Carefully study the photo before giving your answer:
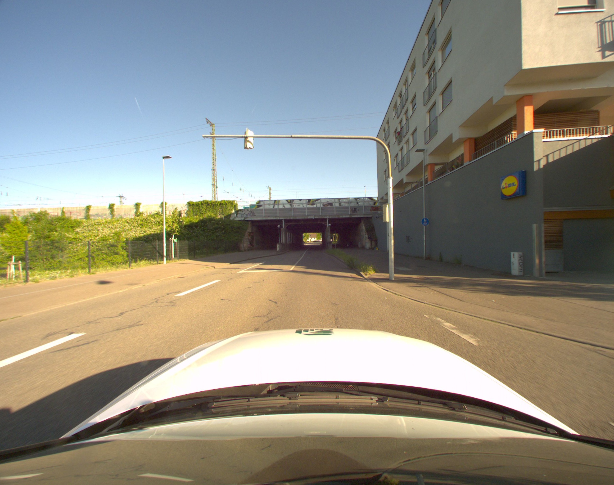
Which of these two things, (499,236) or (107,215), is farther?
(107,215)

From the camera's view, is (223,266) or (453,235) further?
(223,266)

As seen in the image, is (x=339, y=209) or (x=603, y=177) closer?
(x=603, y=177)

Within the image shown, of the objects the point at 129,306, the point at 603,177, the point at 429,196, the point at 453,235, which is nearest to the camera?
the point at 129,306

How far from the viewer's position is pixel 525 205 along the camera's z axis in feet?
30.4

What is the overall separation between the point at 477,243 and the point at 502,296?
6.87m

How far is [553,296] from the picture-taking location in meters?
6.06

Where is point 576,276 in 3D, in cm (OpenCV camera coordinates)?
(967, 129, 837)

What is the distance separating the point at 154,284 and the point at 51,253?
30.8m

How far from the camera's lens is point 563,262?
9.66 m

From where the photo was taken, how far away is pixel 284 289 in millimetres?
7651

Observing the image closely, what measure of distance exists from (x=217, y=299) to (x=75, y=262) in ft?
113

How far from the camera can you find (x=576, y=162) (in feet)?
31.5

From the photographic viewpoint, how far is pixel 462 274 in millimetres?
9863

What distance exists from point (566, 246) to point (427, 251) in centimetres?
810

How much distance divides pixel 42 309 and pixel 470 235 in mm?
17375

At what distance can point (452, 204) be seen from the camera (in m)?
14.2

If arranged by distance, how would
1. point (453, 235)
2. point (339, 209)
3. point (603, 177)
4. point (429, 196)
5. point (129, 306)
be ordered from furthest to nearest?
point (339, 209) → point (429, 196) → point (453, 235) → point (603, 177) → point (129, 306)

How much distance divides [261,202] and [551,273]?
3740 cm

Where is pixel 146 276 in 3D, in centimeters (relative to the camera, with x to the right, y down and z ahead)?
(-814, 175, 1137)

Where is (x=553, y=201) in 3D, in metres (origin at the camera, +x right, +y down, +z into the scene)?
(10.21, -1.63, 9.70)

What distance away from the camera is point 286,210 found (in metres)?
40.4

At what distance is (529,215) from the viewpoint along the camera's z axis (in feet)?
29.8
